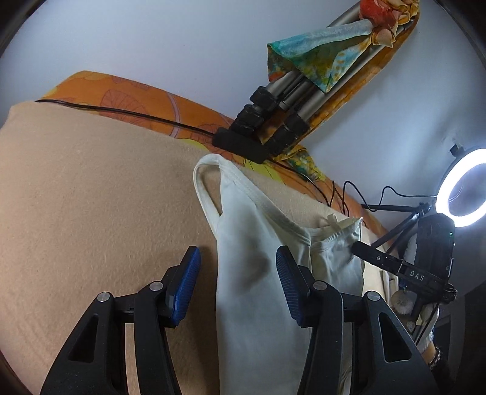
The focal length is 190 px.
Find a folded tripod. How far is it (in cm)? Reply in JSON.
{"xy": [282, 100], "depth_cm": 19.5}
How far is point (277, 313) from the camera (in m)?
0.12
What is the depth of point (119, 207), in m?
0.11
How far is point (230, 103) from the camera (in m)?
0.25
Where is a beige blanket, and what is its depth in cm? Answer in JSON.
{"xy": [91, 213], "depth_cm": 9.4}
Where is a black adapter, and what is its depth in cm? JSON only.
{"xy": [240, 146], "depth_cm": 21.5}
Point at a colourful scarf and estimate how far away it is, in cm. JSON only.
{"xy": [316, 58], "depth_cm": 13.1}
